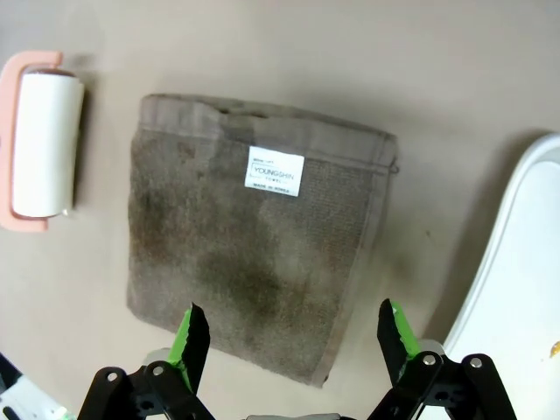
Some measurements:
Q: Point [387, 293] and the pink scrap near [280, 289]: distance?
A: There isn't a pink scrap in this view.
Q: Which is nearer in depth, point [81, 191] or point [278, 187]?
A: It's point [278, 187].
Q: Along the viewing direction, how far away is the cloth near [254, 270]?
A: About 0.195 m.
